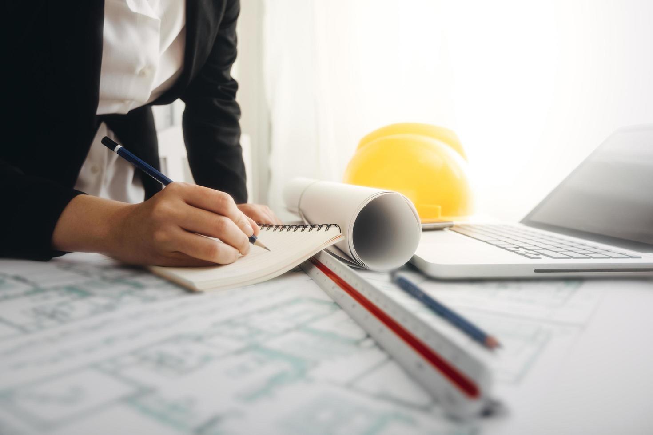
The vector from the spiral notebook located at (258, 258) to the laptop keyboard located at (535, 243) has a length of 27 centimeters.
How much farther the laptop keyboard located at (535, 243) is than the spiral notebook located at (258, 258) from the camera: 7 centimeters.
The z-distance from the camera to the surface at (598, 46) is 70 centimeters.
Relative to the camera, the surface at (595, 39) sits at a depth of 70 centimeters.
The z-distance from the camera to the surface at (66, 46) is 51 centimeters.
The distance between the lens and the surface at (93, 12) is 50 centimeters.
From the surface at (595, 39) to the surface at (598, 46) it is 1 centimeter.
